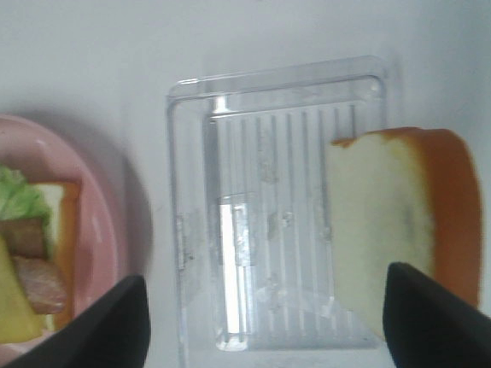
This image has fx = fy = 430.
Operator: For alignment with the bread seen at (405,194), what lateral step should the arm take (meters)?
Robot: right: 0.062 meters
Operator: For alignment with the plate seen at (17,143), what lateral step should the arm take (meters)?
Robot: left: 0.179 meters
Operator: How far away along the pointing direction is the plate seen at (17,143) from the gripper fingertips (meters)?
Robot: roughly 0.224 meters
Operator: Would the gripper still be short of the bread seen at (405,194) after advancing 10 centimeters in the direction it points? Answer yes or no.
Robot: no
